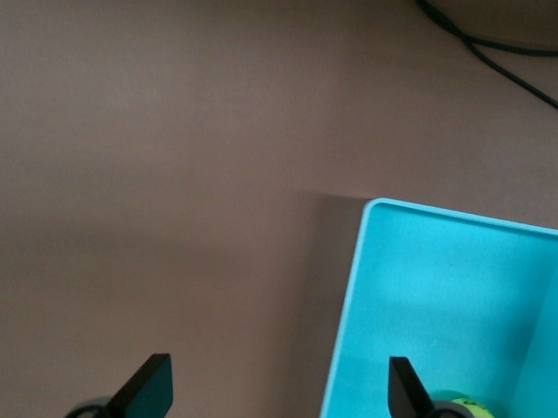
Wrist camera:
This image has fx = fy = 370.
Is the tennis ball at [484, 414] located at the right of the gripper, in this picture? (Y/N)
Y

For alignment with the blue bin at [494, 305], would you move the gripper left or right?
right

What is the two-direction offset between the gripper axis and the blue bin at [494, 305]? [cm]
21.9 cm right / 5.1 cm down

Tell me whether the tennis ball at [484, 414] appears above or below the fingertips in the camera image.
below

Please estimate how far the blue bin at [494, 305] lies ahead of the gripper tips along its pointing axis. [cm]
roughly 23.4 cm

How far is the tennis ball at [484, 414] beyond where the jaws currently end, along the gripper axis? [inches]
roughly 8.6 in

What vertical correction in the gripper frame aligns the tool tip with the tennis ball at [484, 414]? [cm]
16.9 cm down

